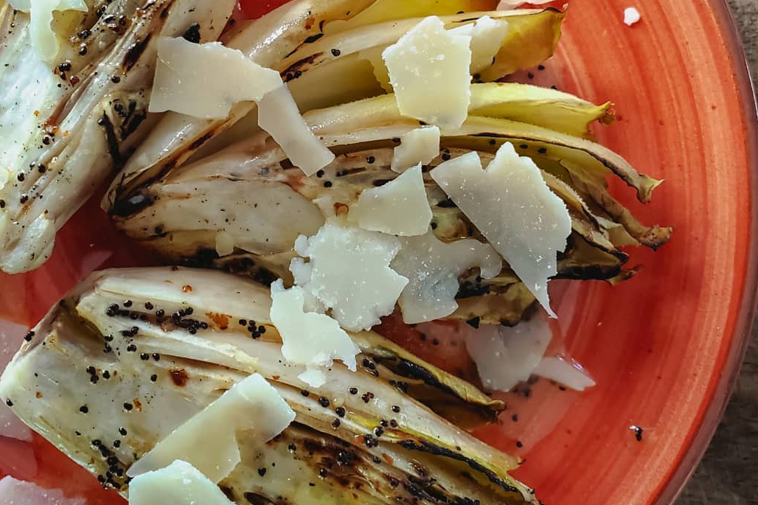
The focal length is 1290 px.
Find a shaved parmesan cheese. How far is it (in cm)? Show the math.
Position in the image: (511, 211)
Endpoints: (465, 155), (554, 316)
Span in pixels = √((554 - 465)² + (316 - 155)²) = 184 px
Actual span ≈ 4.4 cm
Distance = focal length × actual span / span in pixels = 1290 × 4.4 / 184 = 30.8 cm
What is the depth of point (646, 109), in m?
0.345
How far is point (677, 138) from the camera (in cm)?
34.3
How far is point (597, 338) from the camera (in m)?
0.341
